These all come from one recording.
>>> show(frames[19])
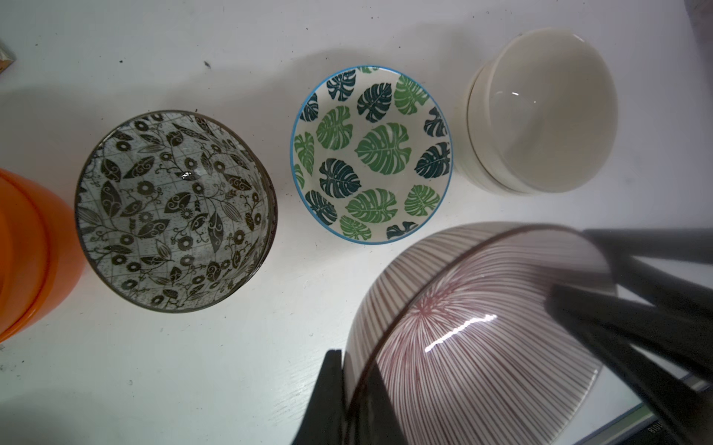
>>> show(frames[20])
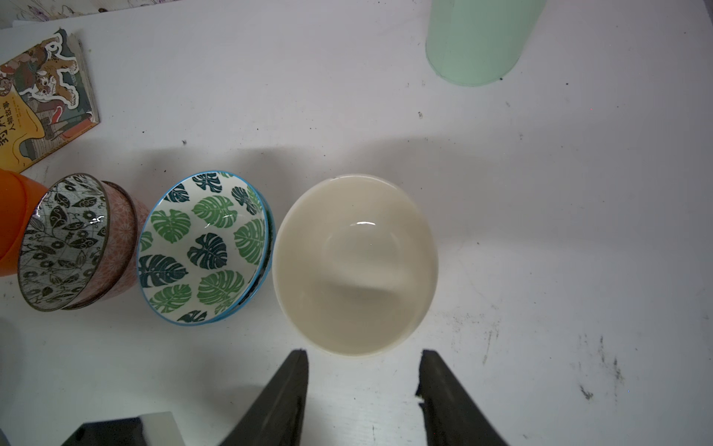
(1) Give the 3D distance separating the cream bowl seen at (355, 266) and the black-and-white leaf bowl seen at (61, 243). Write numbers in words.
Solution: thirty-one centimetres
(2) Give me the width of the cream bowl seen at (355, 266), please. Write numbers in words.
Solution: eleven centimetres
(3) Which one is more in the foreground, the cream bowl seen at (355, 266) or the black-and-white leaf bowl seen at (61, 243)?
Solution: the cream bowl
